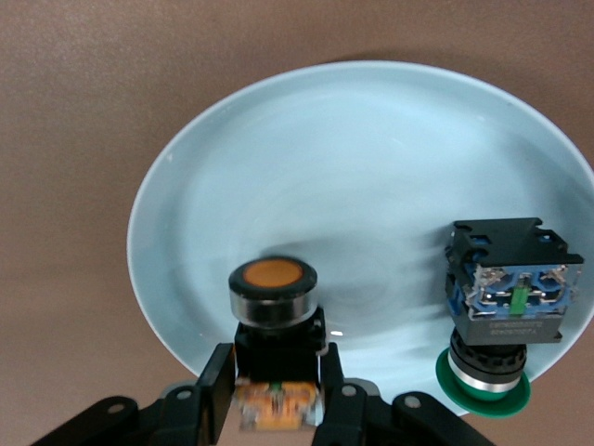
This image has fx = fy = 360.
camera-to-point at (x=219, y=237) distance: 154 mm
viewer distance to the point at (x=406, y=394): 112 mm
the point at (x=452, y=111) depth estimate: 114 mm
